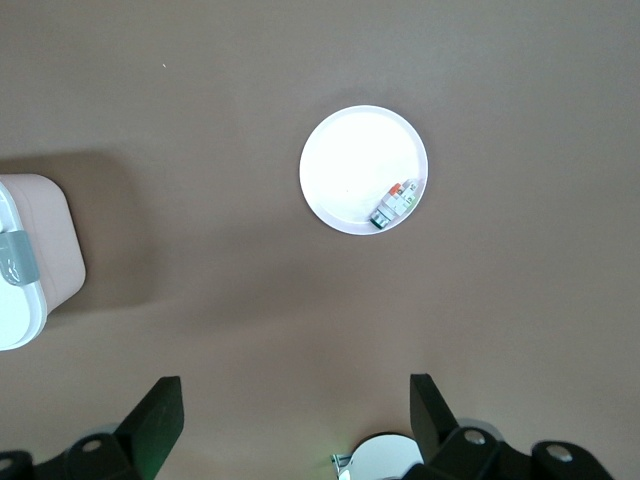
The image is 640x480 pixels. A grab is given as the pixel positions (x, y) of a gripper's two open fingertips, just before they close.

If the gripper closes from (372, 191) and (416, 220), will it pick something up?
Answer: Yes

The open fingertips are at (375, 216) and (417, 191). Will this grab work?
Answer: No

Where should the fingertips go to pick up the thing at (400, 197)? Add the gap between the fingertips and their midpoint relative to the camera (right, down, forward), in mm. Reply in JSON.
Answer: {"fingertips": [[389, 179], [399, 230]], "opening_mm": 80, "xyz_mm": [108, -54, 575]}

